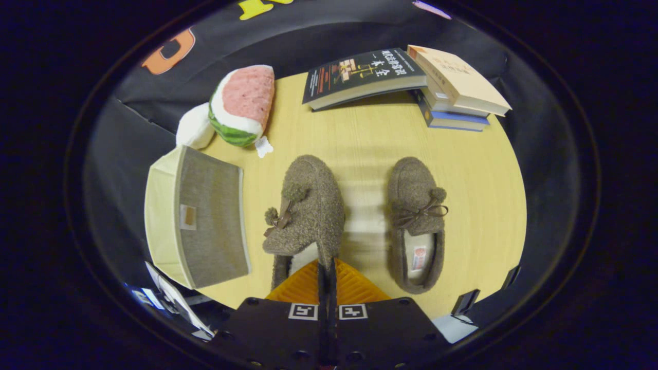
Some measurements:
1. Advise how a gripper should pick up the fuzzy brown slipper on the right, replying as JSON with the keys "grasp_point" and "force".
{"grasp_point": "the side wall of the opening, with one finger inside and one outside", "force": "gentle, as the material is soft"}
2. Please determine whether the spot at pixel column 388, row 243 is closer to the camera than the pale wooden table at column 360, row 139. (yes/no)
Yes.
3. Of the spot at pixel column 254, row 206 and the spot at pixel column 210, row 178, which has the smaller depth?
The spot at pixel column 210, row 178.
4. Is the beige-and-grey fabric storage box at column 198, row 216 more than 20 inches from where the picture was taken? (yes/no)
No.
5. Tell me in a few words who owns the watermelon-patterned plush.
Can't tell from the photo.
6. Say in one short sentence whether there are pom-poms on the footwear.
Yes, the footwear has pom-poms on it.
7. Is the camera closer to the spot at pixel column 435, row 236 than to the spot at pixel column 215, row 151? (yes/no)
Yes.
